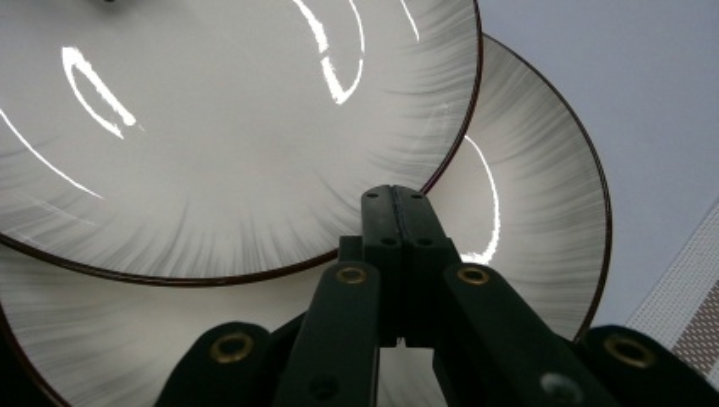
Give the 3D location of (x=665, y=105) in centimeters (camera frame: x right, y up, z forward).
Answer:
(16.6, 5.3, 19.8)

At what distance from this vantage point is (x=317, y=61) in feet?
0.629

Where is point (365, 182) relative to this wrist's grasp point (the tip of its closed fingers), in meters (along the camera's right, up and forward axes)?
(-0.006, 0.016, 0.049)

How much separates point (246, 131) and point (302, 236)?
0.067 meters

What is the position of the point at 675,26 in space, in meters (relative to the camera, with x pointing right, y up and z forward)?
(0.210, 0.117, 0.243)

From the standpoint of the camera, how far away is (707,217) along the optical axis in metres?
0.156

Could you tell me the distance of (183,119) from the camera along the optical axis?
0.178 m

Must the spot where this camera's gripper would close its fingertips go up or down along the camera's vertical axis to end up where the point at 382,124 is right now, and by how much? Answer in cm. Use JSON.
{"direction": "up", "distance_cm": 4.3}

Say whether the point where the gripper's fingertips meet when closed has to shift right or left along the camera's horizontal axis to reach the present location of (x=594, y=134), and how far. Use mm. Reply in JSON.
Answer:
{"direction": "right", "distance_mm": 108}

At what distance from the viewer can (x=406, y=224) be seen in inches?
3.31

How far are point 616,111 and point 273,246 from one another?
0.618 feet

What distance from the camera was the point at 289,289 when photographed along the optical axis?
0.127 metres

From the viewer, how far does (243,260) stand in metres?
0.133

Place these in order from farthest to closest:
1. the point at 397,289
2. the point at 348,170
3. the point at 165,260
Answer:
the point at 348,170 > the point at 165,260 > the point at 397,289

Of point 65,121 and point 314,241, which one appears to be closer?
point 314,241

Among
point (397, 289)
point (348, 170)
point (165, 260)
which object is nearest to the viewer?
point (397, 289)

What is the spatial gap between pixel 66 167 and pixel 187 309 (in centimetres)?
9.8

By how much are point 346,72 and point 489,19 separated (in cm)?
11.4

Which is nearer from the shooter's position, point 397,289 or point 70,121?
point 397,289

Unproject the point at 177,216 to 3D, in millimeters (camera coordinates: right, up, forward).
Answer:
(-73, -5, 147)

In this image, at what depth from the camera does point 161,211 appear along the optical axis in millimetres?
148

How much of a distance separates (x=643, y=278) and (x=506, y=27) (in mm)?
168

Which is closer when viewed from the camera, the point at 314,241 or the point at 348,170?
the point at 314,241

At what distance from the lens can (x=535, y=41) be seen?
22.5 cm

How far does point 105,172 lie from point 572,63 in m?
0.252

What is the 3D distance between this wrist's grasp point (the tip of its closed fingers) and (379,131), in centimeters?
7.2

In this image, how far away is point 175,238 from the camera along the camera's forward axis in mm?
138
